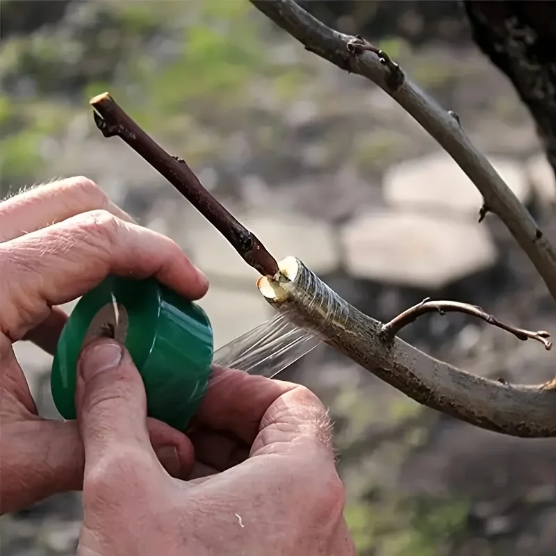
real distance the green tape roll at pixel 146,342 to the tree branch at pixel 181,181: 8 cm
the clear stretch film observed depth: 46 cm
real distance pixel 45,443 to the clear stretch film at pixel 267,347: 9 cm
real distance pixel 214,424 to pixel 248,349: 3 cm
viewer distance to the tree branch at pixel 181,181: 37 cm
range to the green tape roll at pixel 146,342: 43 cm
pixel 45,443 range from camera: 42 cm
